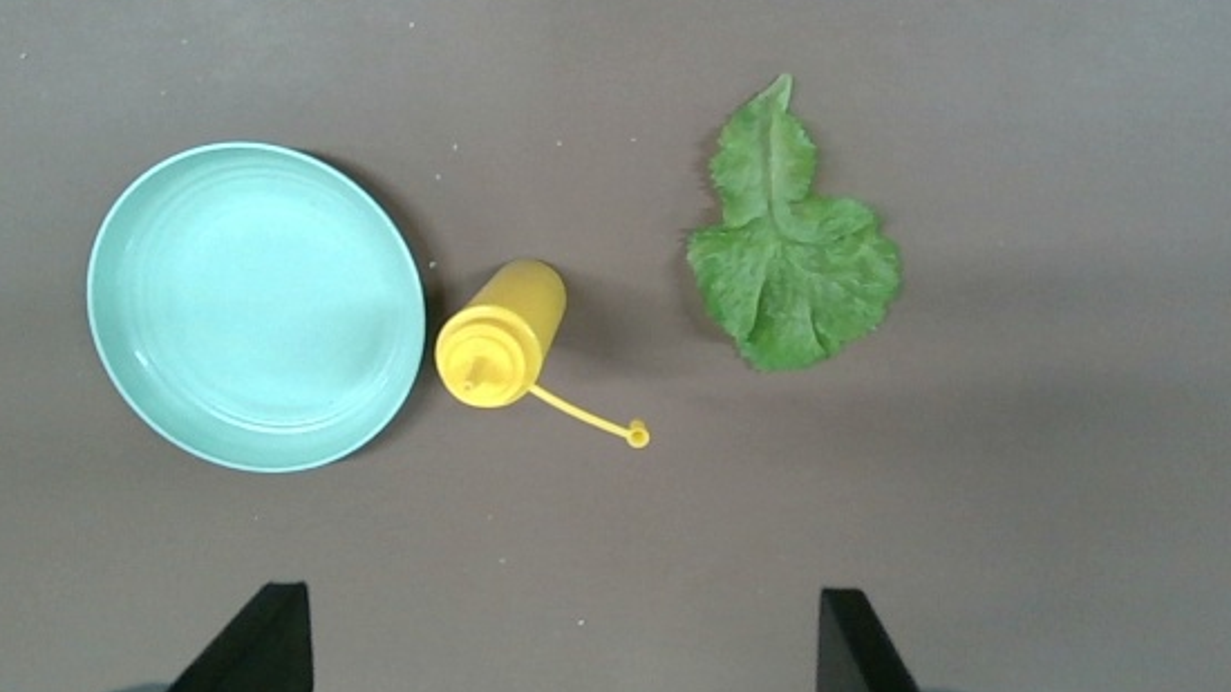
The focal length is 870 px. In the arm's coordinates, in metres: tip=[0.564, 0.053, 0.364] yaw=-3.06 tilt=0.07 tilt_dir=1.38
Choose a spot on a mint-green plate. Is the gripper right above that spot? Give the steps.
Mint-green plate: at (254, 287)
Spot straight below the gripper: (617, 281)
Offset right in the picture ≈ -0.220 m
Offset up in the picture ≈ 0.000 m
Picture right, in the arm's axes = (cos(yaw), sin(yaw)) = (cos(-3.06), sin(-3.06)) = (-0.997, -0.082)
Picture up, in the arm's axes = (-sin(yaw), cos(yaw)) = (0.082, -0.997)
Move = offset right * picture right + offset up * picture up = -0.220 * (-0.997, -0.082) + 0.000 * (0.082, -0.997) = (0.219, 0.018) m
New position = tip + move = (0.564, 0.053) + (0.219, 0.018) = (0.783, 0.071) m
Distance to move = sqrt(0.219^2 + 0.018^2) = 0.220 m
Lined up (within 0.02 m)? 0.220 >= 0.02, so no
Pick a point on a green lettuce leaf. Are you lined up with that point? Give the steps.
Green lettuce leaf: at (795, 272)
Spot straight below the gripper: (617, 281)
Offset right in the picture ≈ 0.105 m
Offset up in the picture ≈ 0.005 m
Picture right, in the arm's axes = (cos(yaw), sin(yaw)) = (cos(-3.06), sin(-3.06)) = (-0.997, -0.082)
Picture up, in the arm's axes = (-sin(yaw), cos(yaw)) = (0.082, -0.997)
Move = offset right * picture right + offset up * picture up = 0.105 * (-0.997, -0.082) + 0.005 * (0.082, -0.997) = (-0.104, -0.014) m
New position = tip + move = (0.564, 0.053) + (-0.104, -0.014) = (0.460, 0.039) m
Distance to move = sqrt((-0.104)^2 + (-0.014)^2) = 0.105 m
Lined up (within 0.02 m)? 0.105 >= 0.02, so no
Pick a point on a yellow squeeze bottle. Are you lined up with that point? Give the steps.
Yellow squeeze bottle: at (493, 346)
Spot straight below the gripper: (617, 281)
Offset right in the picture ≈ -0.050 m
Offset up in the picture ≈ -0.002 m
Picture right, in the arm's axes = (cos(yaw), sin(yaw)) = (cos(-3.06), sin(-3.06)) = (-0.997, -0.082)
Picture up, in the arm's axes = (-sin(yaw), cos(yaw)) = (0.082, -0.997)
Move = offset right * picture right + offset up * picture up = -0.050 * (-0.997, -0.082) + (-0.002) * (0.082, -0.997) = (0.050, 0.006) m
New position = tip + move = (0.564, 0.053) + (0.050, 0.006) = (0.614, 0.059) m
Distance to move = sqrt(0.050^2 + 0.006^2) = 0.050 m
Lined up (within 0.02 m)? 0.050 >= 0.02, so no
